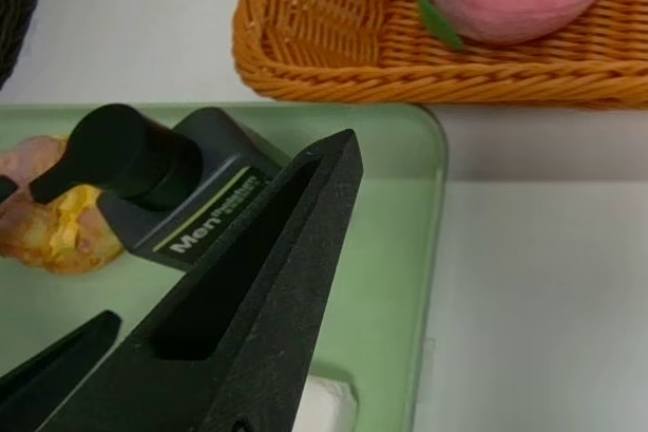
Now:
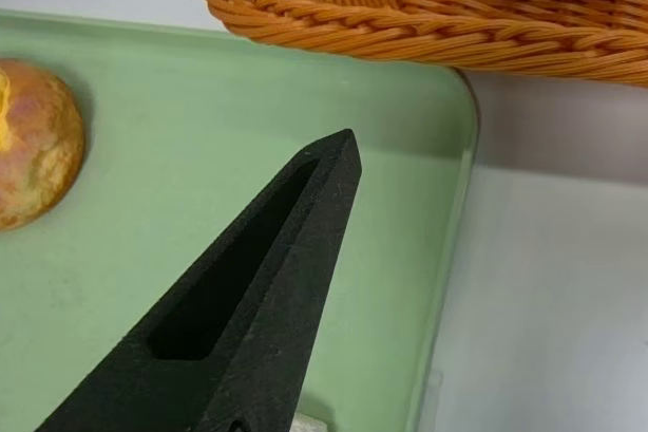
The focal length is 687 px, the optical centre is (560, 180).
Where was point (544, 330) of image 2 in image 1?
[509, 298]
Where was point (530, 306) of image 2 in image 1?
[497, 282]
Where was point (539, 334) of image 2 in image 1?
[506, 302]
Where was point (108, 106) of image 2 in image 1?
hidden
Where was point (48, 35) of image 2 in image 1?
hidden
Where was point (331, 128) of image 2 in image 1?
hidden
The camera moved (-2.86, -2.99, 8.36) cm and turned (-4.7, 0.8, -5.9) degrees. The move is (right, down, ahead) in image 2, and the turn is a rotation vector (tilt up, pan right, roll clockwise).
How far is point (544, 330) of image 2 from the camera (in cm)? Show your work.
Same point in image 1: (509, 298)
Lens distortion: small
With the camera's turn undone = (509, 298) rotated by (4.7, -0.8, 5.9) degrees = (491, 235)
Shift in y = 235 - 330 = -95 px
Pixels from centre = 235 - 180 = 55 px
Depth = (focal length * move down - pixels from centre * move ahead) / shift = (687 * (-2.99) - 55 * 8.36) / (-95) = (-2054.13 - 459.8) / (-95) = -2513.93 / (-95) = 26.5 cm
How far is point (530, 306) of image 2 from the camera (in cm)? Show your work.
Same point in image 1: (497, 282)
Lens distortion: small
With the camera's turn undone = (497, 282) rotated by (4.7, -0.8, 5.9) degrees = (481, 218)
Shift in y = 218 - 306 = -88 px
Pixels from centre = 218 - 180 = 38 px
Depth = (focal length * move down - pixels from centre * move ahead) / shift = (687 * (-2.99) - 38 * 8.36) / (-88) = (-2054.13 - 317.68) / (-88) = -2371.81 / (-88) = 27.0 cm
